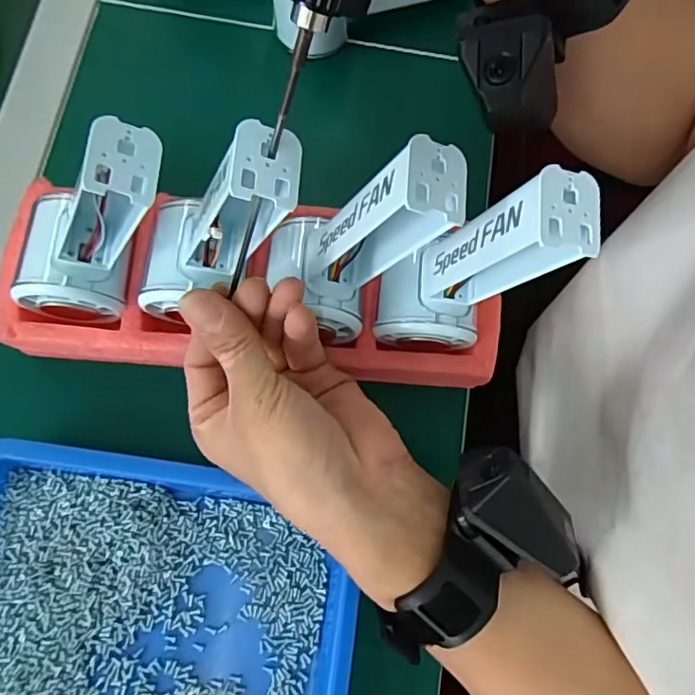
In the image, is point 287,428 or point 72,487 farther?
point 72,487

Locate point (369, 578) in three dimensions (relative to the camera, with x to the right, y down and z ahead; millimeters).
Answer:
(9, 100, 244)

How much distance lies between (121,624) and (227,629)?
0.056 m

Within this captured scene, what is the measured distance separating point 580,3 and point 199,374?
0.746 feet

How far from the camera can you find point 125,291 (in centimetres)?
30.4

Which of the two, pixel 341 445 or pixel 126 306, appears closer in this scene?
pixel 341 445

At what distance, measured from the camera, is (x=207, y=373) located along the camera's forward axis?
0.896 feet

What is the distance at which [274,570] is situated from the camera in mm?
315

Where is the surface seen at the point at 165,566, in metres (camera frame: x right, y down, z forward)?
(-0.100, 0.120, 0.310)

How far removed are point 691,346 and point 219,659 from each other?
28.3 centimetres

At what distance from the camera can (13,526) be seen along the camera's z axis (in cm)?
30.5

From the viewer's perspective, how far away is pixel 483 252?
0.771ft

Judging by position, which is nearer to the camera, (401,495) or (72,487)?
(401,495)

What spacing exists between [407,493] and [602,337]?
0.532 ft

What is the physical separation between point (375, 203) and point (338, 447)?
0.105m

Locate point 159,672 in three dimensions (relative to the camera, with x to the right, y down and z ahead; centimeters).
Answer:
(-9.9, 17.2, 30.0)

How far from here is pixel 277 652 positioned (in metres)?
0.306

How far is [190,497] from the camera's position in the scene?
320 millimetres

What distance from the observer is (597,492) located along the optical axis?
0.310 meters

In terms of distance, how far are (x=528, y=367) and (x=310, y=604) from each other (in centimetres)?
21.6

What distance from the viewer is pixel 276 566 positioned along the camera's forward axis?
31.6cm
